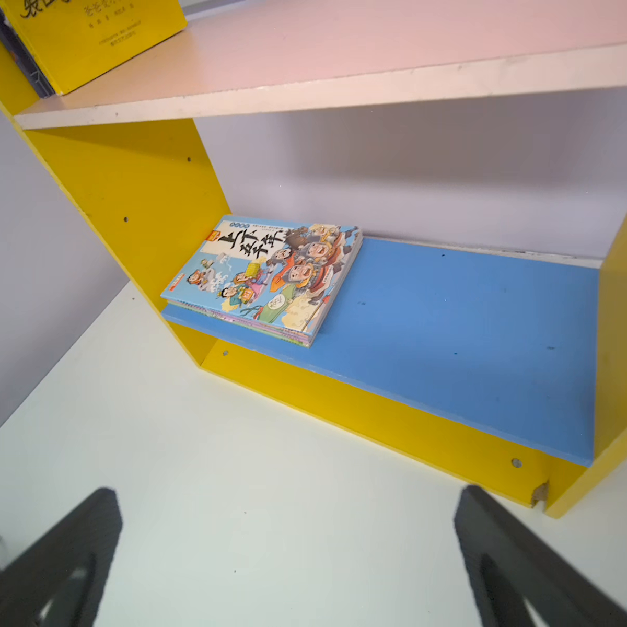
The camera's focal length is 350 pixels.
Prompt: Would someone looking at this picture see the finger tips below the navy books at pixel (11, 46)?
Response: yes

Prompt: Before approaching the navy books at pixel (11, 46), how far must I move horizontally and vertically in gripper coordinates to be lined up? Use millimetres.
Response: 240 millimetres to the left; 142 millimetres up

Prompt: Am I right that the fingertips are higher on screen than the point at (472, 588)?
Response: yes

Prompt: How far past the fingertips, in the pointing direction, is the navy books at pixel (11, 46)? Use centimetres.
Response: about 30.6 centimetres

